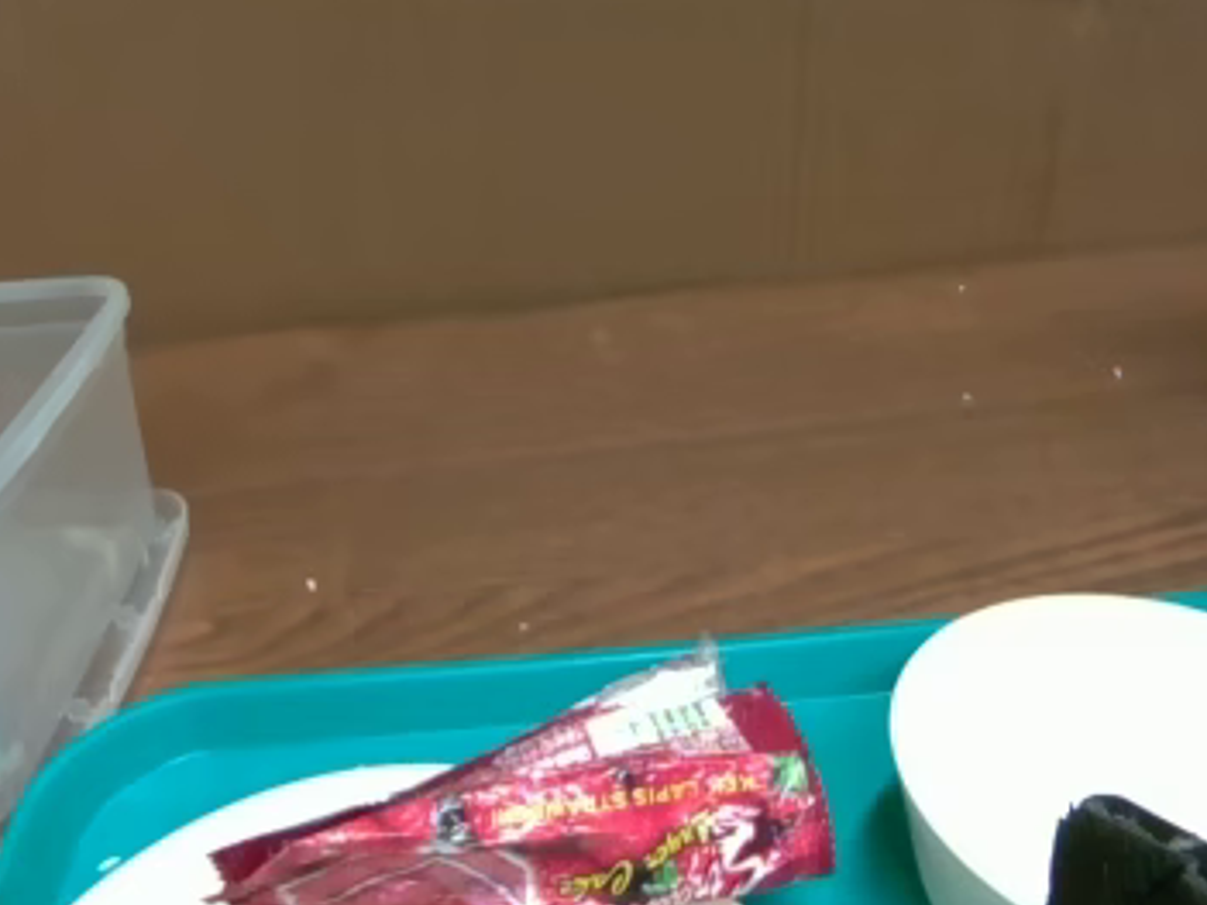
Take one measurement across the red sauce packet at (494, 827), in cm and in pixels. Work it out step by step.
True size ≈ 13.5 cm
Endpoints: (217, 897), (804, 750)
Size in pixels = √((804 − 217)² + (897 − 750)²) = 605 px
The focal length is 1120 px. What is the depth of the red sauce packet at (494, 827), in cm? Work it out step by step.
Depth = focal length × true size ÷ size in pixels = 1120 × 13.5 ÷ 605 = 25.0 cm
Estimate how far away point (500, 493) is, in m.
0.453
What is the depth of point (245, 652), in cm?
37.7
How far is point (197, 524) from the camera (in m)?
0.448
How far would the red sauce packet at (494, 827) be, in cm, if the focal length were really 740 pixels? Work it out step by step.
Depth = focal length × true size ÷ size in pixels = 740 × 13.5 ÷ 605 = 16.5 cm
